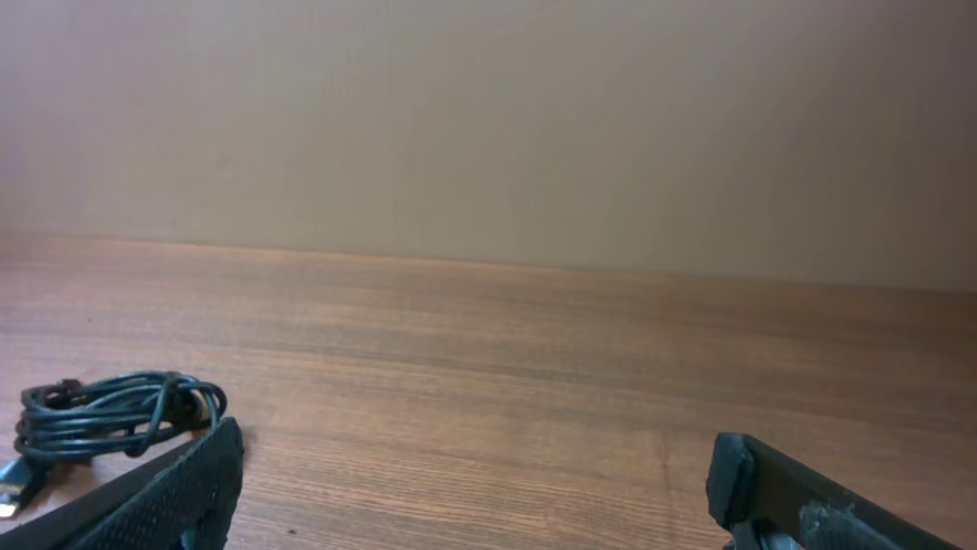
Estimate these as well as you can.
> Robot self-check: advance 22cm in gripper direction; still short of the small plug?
Nope
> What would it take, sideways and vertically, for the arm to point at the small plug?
28.5cm to the left, then 17.7cm down
